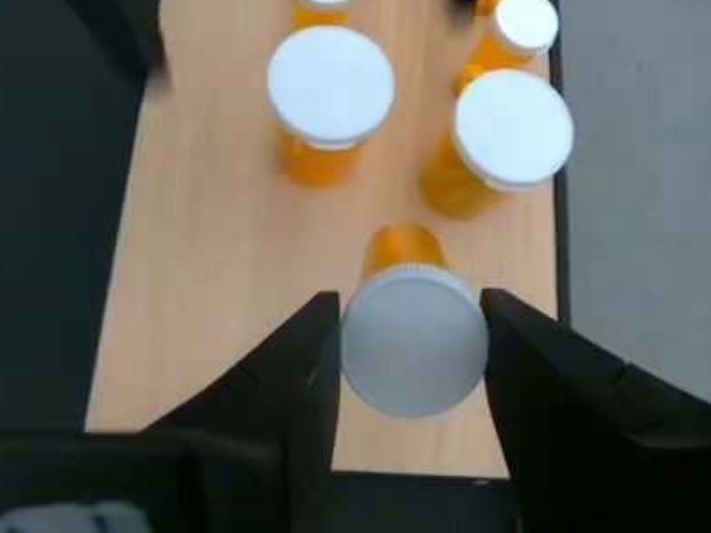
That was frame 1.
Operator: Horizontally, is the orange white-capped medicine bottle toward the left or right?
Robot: right
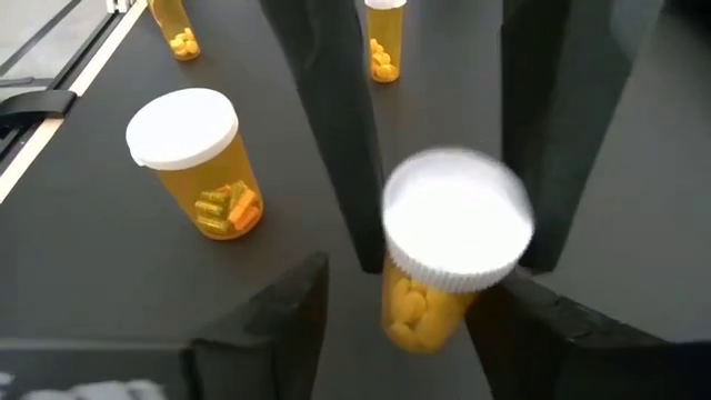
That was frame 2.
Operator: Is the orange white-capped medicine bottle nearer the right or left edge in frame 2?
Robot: left
